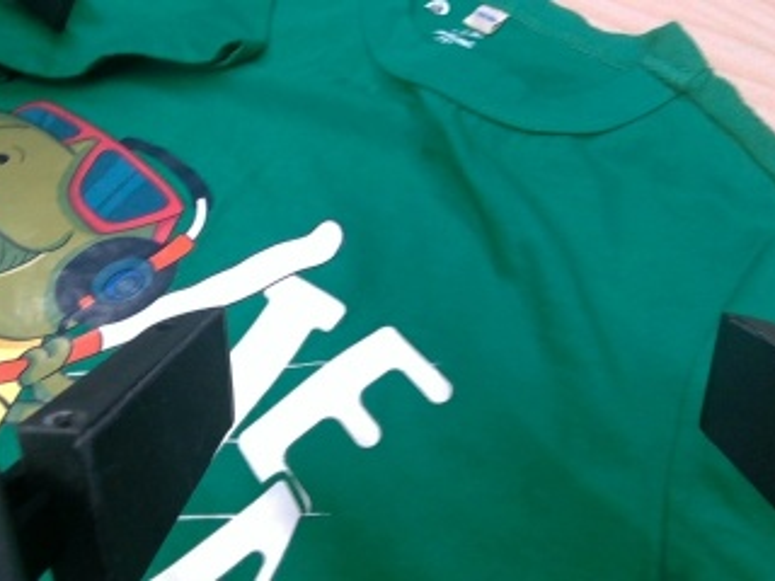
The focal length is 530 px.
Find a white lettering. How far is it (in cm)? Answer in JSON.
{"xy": [347, 364], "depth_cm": 13.4}
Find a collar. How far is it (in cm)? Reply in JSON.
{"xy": [531, 83], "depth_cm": 18.4}
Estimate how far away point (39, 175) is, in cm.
16.5
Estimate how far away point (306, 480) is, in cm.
12.0
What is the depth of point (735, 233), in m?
0.154
